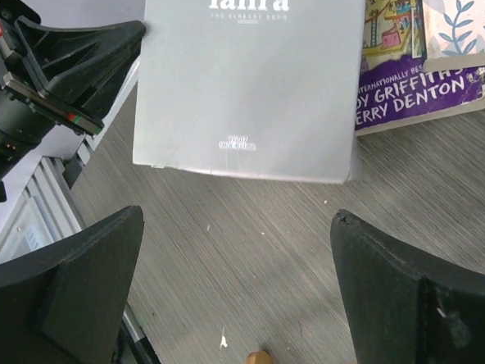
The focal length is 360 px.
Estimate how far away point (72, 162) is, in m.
0.577
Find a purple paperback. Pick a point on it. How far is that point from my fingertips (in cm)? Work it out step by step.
Where the fingertips would meet: pixel (234, 214), depth: about 14.9 cm
Purple paperback: pixel (405, 97), depth: about 26.6 cm
Forward = object depth - fingertip depth = 26.6 - 14.9 = 11.7 cm
Right of the fingertips: about 12.7 cm
Down from the fingertips: about -7.4 cm
Straight-line distance = sqrt(forward^2 + right^2 + down^2) = sqrt(11.7^2 + 12.7^2 + (-7.4)^2) = 18.8 cm
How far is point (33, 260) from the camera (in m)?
0.088
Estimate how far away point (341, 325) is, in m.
0.309
